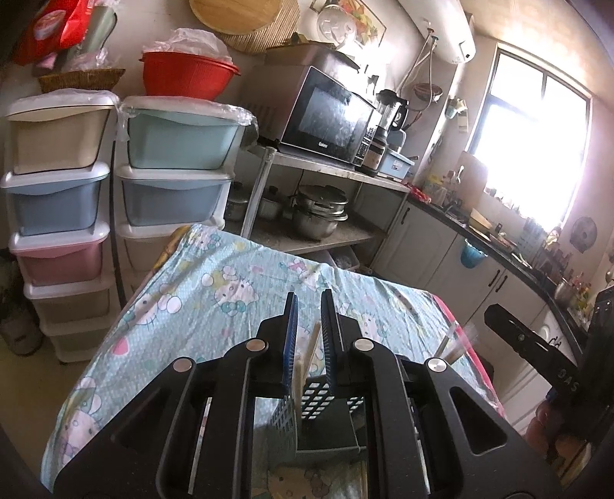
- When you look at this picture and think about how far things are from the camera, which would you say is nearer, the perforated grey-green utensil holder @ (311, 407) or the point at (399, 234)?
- The perforated grey-green utensil holder @ (311, 407)
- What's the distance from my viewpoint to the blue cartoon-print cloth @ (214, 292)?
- 40.1 cm
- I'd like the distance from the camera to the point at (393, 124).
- 100.8 cm
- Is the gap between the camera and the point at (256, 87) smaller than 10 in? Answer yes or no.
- No
